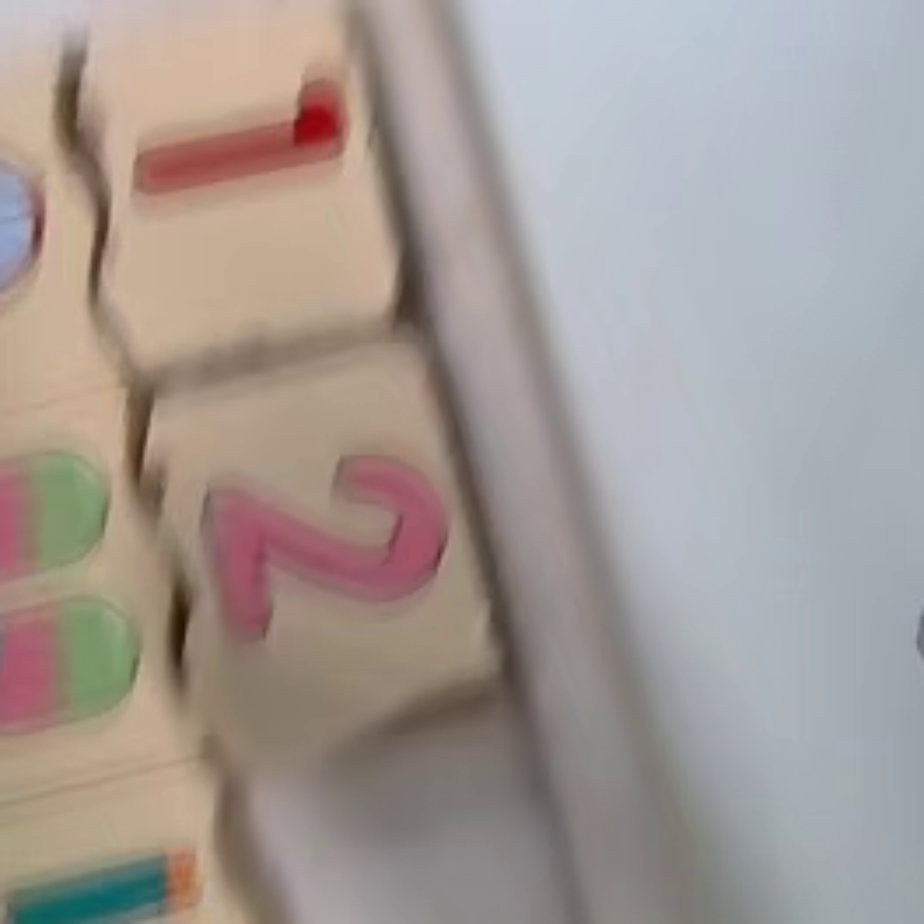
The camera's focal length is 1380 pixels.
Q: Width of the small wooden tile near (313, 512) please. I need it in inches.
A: 1.0
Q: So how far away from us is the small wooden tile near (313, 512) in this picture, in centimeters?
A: 12.9
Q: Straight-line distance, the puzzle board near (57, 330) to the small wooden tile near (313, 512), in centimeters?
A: 3.1
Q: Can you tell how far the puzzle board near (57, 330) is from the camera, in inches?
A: 5.2
